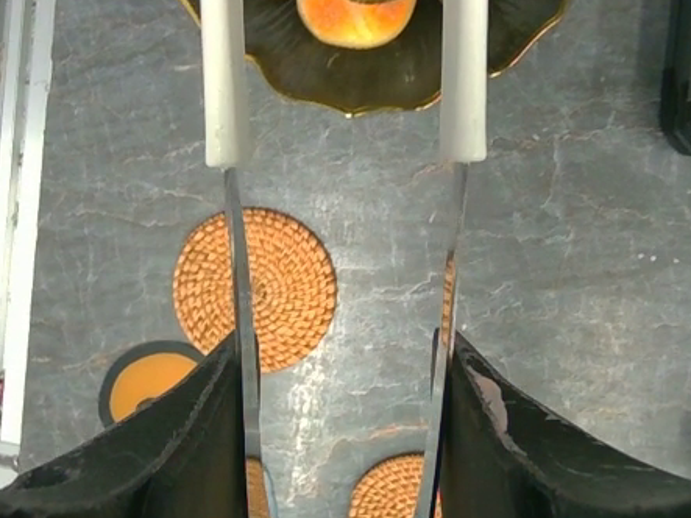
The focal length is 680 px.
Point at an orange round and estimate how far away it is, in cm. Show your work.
Position in the image: (350, 24)
Opposite edges: (298, 12), (405, 24)
Apparent size = √((405 - 298)² + (24 - 12)²) = 108 px
Real size ≈ 6.0 cm
Depth = focal length × real size / apparent size = 680 × 6.0 / 108 = 37.8 cm
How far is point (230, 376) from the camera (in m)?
0.11
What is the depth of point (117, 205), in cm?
44.1
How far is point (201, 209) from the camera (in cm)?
43.5
